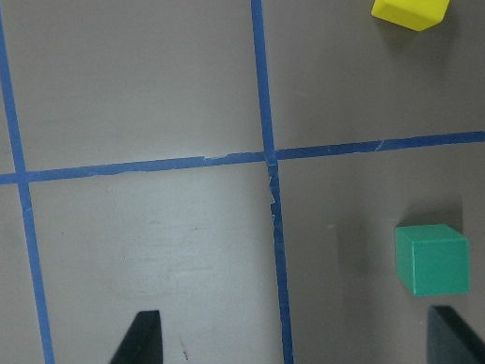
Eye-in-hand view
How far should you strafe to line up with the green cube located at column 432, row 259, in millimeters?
Should be 135 mm right.
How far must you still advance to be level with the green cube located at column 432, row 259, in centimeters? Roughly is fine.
About 21 cm, forward only.
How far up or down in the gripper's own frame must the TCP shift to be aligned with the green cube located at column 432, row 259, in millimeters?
The gripper should go 49 mm down.
